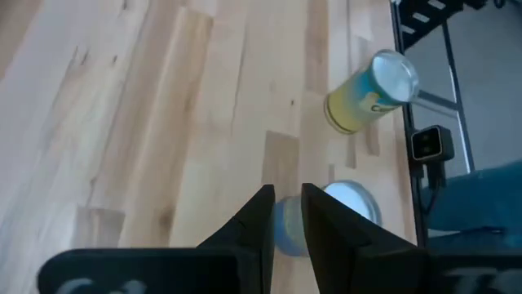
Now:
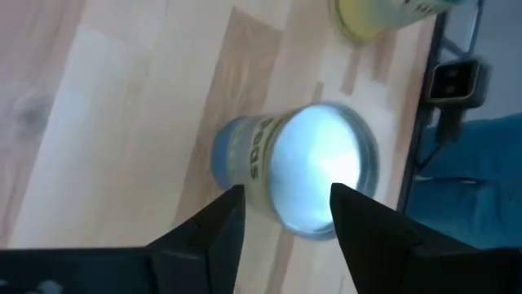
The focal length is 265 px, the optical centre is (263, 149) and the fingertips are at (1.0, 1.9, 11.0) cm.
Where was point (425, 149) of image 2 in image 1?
[425, 197]
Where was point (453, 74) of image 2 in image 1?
[426, 138]
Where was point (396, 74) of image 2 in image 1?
[384, 146]
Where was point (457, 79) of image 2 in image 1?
[430, 141]
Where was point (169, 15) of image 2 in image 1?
[231, 144]
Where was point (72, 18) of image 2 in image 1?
[182, 157]
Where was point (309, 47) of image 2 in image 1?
[318, 143]
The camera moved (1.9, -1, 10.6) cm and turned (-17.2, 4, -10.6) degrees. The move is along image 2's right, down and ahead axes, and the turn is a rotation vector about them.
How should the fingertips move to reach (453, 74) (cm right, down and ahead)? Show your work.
Same point in image 1: (426, 138)
Lens distortion: small
With the camera's turn undone = (426, 138) rotated by (17.2, -4, 10.6) degrees = (414, 87)
Disparity in x = 414 - 453 = -39 px
Pixels from centre = 414 - 263 = 151 px
Depth = (focal length × move right - pixels from centre × move ahead) / disparity = (265 × 1.9 - 151 × 10.6) / (-39) = (503.5 - 1600.6) / (-39) = -1097.1 / (-39) = 28.1 cm
Right of the camera ≈ 20.3 cm
Down from the camera ≈ -8.1 cm
Offset = (right, down, depth) - fingertips = (20.3, -8.1, 28.1) - (1.0, 1.9, 11.0) = (19.3, -10.0, 17.1) cm
If I closed now, would that point be between the fingertips? no
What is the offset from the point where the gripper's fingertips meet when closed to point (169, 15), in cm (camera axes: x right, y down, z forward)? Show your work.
Same point in image 1: (231, 144)
Lens distortion: small
With the camera's turn undone = (231, 144) rotated by (17.2, -4, 10.6) degrees = (219, 53)
Disparity in x = 219 - 169 = 50 px
Pixels from centre = 219 - 263 = -44 px
Depth = (focal length × move right - pixels from centre × move ahead) / disparity = (265 × 1.9 - (-44) × 10.6) / 50 = (503.5 - (-466.4)) / 50 = 969.9 / 50 = 19.4 cm
Right of the camera = (x - centre x) × depth / focal length = (169 - 263) × 19.4 / 265 = -6.9 cm
Down from the camera = (y - centre y) × depth / focal length = (15 - 149) × 19.4 / 265 = -9.8 cm
Offset = (right, down, depth) - fingertips = (-6.9, -9.8, 19.4) - (1.0, 1.9, 11.0) = (-7.9, -11.7, 8.4) cm
If I closed now, would that point be between the fingertips? no
